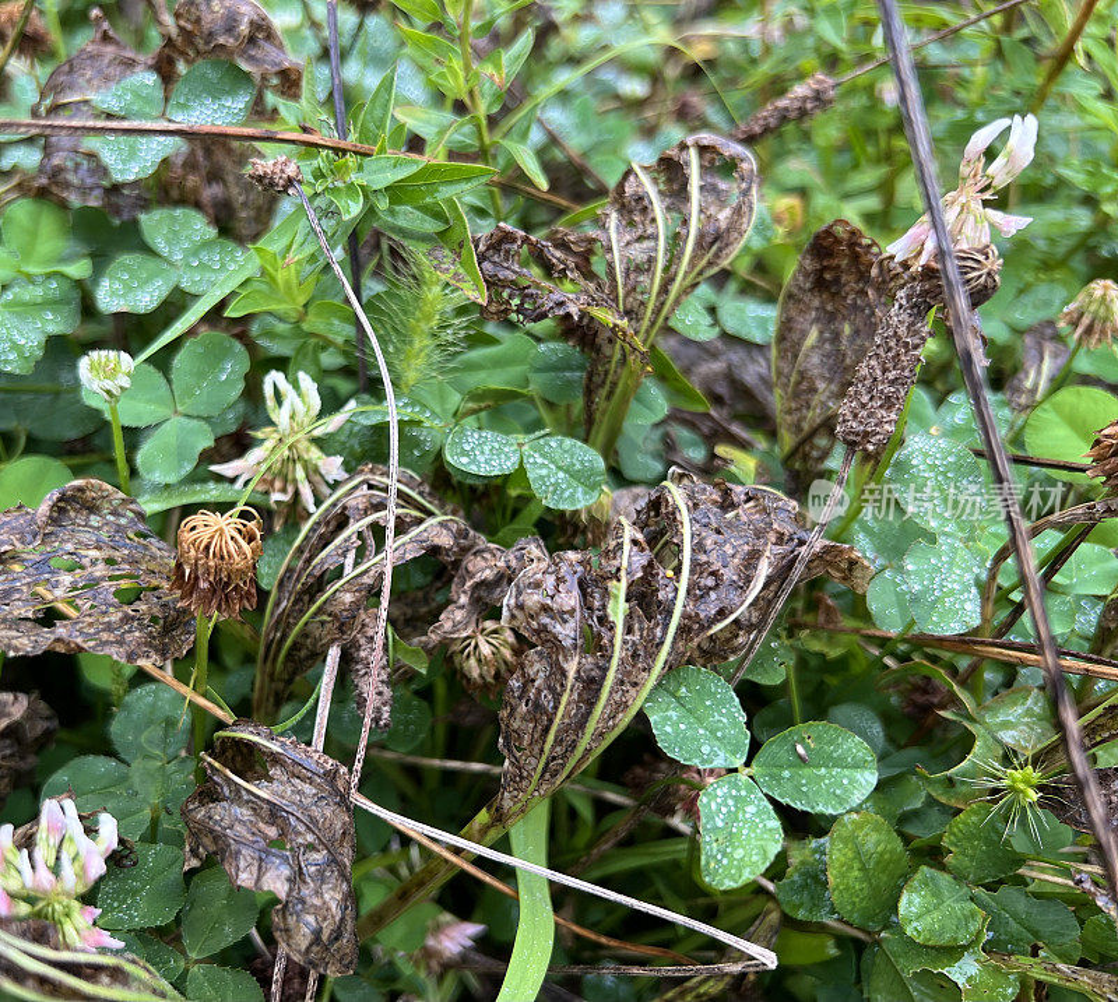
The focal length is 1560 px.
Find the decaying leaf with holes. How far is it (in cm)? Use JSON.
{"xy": [640, 619], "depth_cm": 24.4}
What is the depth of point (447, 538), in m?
0.26
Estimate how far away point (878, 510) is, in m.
0.28
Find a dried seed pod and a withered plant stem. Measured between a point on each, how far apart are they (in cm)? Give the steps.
Dried seed pod: at (886, 372), depth ≈ 26.1 cm
Withered plant stem: at (393, 480), depth ≈ 24.9 cm
Gap across the image ≈ 8.3 cm
Depth gap = 26.1 - 24.9 = 1.2 cm
Straight-line distance = sqrt(gap across the image^2 + depth gap^2) = sqrt(8.3^2 + 1.2^2) = 8.4 cm
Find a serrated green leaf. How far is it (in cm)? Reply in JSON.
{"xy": [816, 767], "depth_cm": 24.9}
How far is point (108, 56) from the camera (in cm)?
30.4
